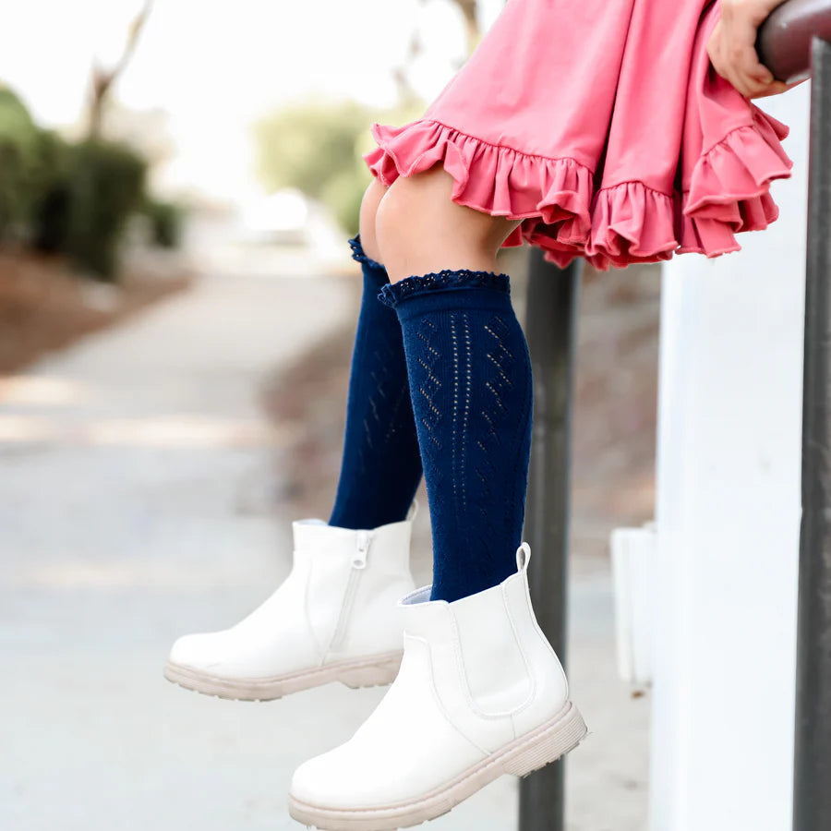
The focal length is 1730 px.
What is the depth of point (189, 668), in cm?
136.6
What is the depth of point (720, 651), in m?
1.460
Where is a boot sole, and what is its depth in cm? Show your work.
Pixel: (288, 681)
Opposite edges: (168, 680), (397, 670)
Span in the image = sqrt((397 - 168)**2 + (680 - 670)**2) = 229 px
Real span ~ 18.4 cm
Depth = focal length * real span / span in the image = 1730 * 18.4 / 229 = 139.0 cm
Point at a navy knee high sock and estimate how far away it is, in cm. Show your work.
Pixel: (469, 420)
Opposite edges: (458, 270), (483, 589)
Span in the image = sqrt((483 - 458)**2 + (589 - 270)**2) = 320 px
Real span ~ 22.7 cm
Depth = focal length * real span / span in the image = 1730 * 22.7 / 320 = 122.7 cm
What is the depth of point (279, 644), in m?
1.384
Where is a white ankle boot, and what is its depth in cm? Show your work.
Pixel: (312, 620)
Opposite edges: (190, 689), (408, 560)
Span in the image = sqrt((408 - 190)**2 + (689 - 560)**2) = 253 px
Real span ~ 20.5 cm
Depth = focal length * real span / span in the image = 1730 * 20.5 / 253 = 140.2 cm
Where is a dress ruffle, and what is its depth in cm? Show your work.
Pixel: (605, 210)
Opposite edges: (372, 169), (775, 206)
Span in the image = sqrt((775 - 372)**2 + (206 - 169)**2) = 405 px
Real span ~ 28.1 cm
Depth = focal length * real span / span in the image = 1730 * 28.1 / 405 = 120.0 cm
